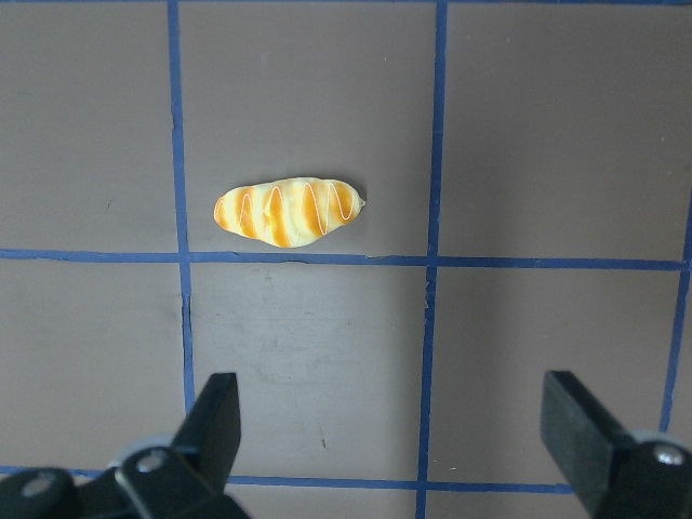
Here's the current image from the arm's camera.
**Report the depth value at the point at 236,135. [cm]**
46.9

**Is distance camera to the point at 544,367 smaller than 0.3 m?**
No.

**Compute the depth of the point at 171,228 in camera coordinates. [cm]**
48.7

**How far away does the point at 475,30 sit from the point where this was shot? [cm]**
44.7

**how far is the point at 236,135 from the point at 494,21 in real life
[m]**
0.253

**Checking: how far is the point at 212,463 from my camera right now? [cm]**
11.4

